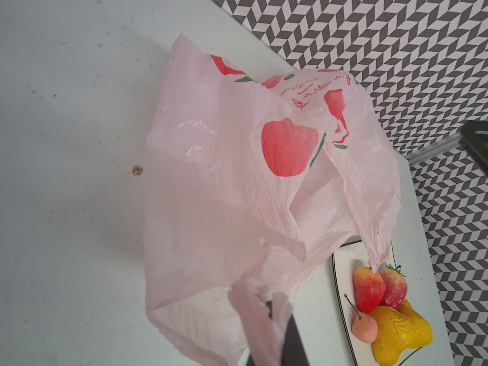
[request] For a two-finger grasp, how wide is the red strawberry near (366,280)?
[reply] 2.1 inches
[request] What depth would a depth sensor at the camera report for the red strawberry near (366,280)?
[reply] 15.5 inches
